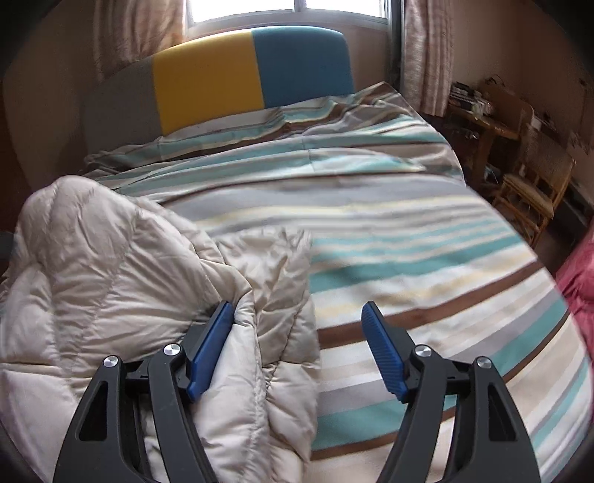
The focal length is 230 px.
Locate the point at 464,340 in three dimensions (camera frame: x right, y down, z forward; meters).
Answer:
(0.136, 0.074, 0.139)

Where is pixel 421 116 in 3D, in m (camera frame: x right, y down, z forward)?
(0.631, -0.676, 0.902)

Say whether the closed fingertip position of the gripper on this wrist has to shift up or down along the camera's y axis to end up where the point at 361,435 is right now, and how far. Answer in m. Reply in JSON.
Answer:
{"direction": "down", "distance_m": 0.083}

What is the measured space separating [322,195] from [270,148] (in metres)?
0.289

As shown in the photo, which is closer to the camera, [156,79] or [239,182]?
[239,182]

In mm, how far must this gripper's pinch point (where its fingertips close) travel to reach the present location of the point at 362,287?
77

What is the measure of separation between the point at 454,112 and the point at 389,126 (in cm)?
77.7

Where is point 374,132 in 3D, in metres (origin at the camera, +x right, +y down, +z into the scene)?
(0.202, -0.305, 0.522)

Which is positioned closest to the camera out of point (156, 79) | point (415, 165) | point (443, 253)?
point (443, 253)

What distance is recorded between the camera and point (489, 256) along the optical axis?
0.190 meters

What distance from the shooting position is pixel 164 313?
0.357ft

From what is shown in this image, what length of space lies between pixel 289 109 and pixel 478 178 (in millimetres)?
1082

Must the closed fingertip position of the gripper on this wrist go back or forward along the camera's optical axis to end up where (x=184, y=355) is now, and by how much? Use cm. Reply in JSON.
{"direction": "back", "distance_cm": 5.9}

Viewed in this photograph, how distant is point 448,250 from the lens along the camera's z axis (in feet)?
0.663

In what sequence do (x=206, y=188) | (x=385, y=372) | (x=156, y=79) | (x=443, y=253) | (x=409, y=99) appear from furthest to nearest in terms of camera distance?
(x=409, y=99) → (x=156, y=79) → (x=206, y=188) → (x=443, y=253) → (x=385, y=372)

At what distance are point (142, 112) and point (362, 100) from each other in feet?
2.458

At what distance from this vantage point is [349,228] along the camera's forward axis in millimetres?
231

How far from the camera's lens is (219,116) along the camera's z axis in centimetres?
65.1

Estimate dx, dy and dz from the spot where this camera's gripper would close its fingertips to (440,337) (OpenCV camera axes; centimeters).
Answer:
(11.2, 3.3, 1.6)

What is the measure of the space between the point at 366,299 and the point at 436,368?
117mm

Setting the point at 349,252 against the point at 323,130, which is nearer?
the point at 349,252

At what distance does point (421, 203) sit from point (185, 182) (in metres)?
0.410

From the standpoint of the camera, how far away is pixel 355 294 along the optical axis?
7.15 inches

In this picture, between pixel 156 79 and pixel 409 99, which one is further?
pixel 409 99

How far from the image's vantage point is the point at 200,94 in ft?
1.929

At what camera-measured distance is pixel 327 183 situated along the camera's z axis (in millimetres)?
286

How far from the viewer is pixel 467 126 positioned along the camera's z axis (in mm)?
891
